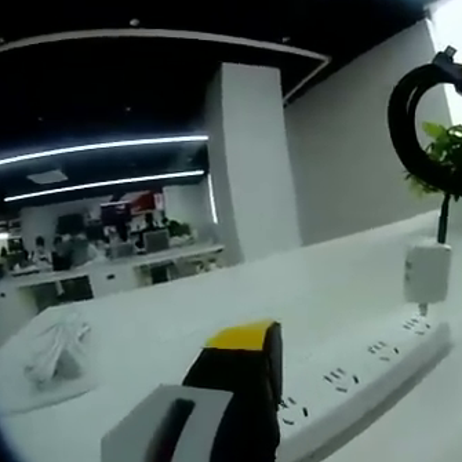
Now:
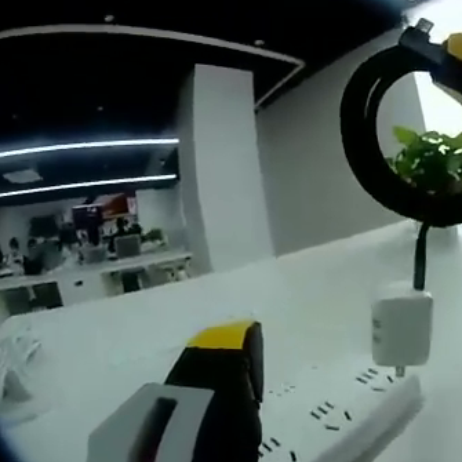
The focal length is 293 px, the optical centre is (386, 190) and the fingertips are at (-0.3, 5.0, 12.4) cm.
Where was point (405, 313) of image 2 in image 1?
[430, 259]
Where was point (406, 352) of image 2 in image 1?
[430, 290]
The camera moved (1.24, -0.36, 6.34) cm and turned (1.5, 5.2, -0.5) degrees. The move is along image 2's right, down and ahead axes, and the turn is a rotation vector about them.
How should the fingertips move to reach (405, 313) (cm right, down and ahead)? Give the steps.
Match in image 1: (430, 259)
Lens distortion: too large to triangulate
Estimated depth ≈ 15.7 cm
Right of the camera ≈ 1.1 cm
Down from the camera ≈ 7.1 cm
From the fingertips = (right, down, depth) - fingertips = (1.1, 7.1, 15.7) - (-0.3, 5.0, 12.4) = (1.4, 2.1, 3.3) cm
Between the fingers? no
